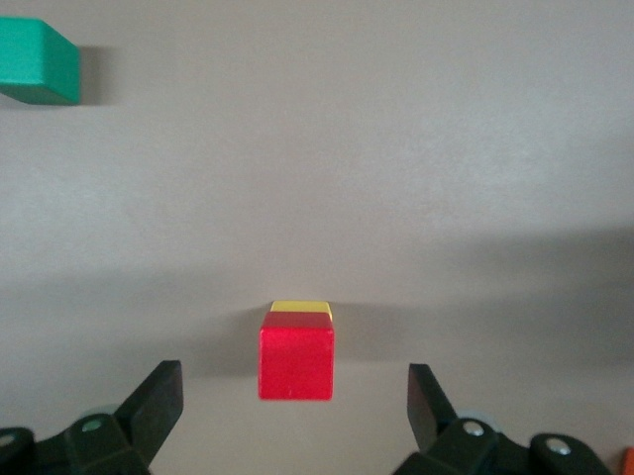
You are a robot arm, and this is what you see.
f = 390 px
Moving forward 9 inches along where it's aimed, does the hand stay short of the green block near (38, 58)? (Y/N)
N
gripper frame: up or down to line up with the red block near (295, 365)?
down
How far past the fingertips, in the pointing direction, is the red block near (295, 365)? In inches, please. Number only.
3.6
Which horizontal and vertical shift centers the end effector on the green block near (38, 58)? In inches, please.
left by 8.1; up by 7.5
